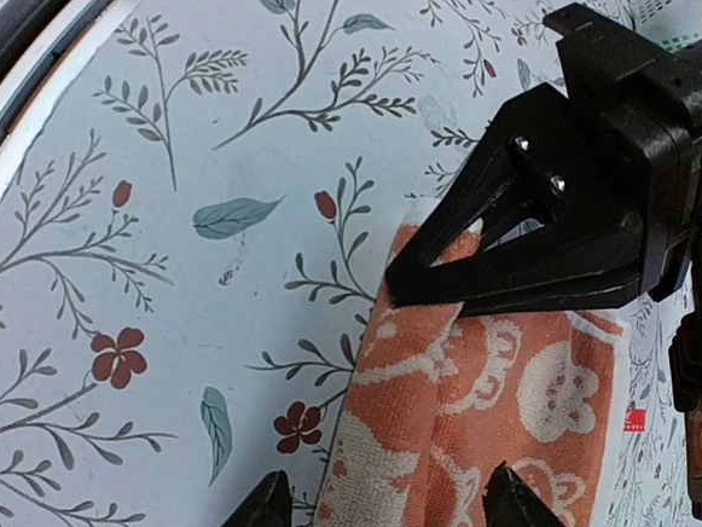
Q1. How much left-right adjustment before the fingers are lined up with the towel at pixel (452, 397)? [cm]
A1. For the towel at pixel (452, 397): 2.3 centimetres to the right.

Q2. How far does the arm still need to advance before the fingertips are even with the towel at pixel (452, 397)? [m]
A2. Around 0.047 metres forward.

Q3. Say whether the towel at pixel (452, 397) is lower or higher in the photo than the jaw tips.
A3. The towel at pixel (452, 397) is higher in the photo.

